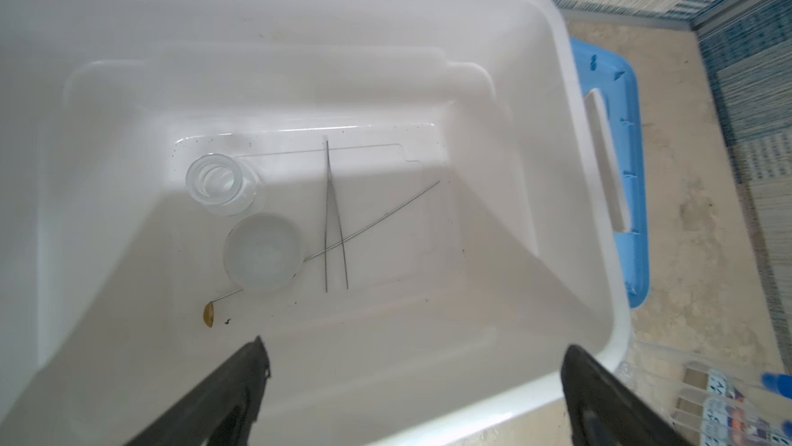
- wrist-cam end effector alignment to the white bin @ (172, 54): 15 cm left, 7 cm up
